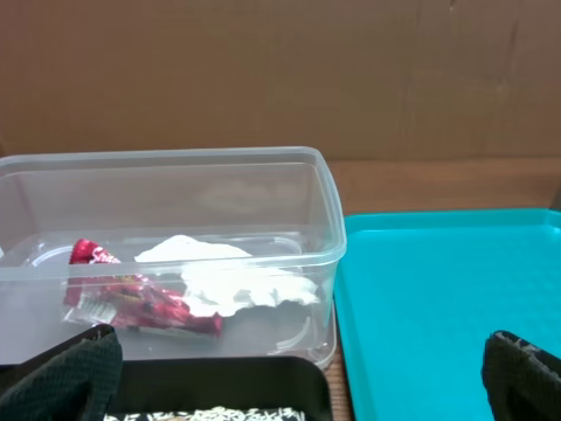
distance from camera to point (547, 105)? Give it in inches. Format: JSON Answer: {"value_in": 22.7}
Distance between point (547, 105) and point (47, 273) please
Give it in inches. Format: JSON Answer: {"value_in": 27.2}
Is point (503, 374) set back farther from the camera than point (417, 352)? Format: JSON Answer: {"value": false}
